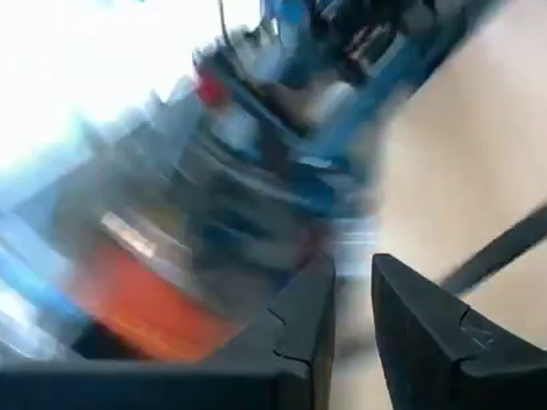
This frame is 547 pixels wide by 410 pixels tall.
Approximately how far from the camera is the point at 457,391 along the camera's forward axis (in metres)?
0.056

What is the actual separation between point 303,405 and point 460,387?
24 millimetres

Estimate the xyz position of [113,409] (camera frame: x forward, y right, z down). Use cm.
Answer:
(3.7, -1.3, 1.7)

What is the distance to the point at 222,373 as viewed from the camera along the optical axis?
0.115 ft

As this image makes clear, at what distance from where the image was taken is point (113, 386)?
36mm

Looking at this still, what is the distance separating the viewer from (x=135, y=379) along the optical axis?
3.6cm

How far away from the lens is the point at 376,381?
176 millimetres

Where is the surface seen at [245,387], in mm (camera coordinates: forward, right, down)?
(35, -2, 14)

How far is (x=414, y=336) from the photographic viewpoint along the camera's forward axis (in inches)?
2.80

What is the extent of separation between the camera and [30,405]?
38 millimetres

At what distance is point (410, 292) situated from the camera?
0.261 ft

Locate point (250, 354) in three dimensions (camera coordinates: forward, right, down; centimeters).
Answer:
(6.0, -0.3, 2.0)

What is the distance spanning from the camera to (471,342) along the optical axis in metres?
0.061
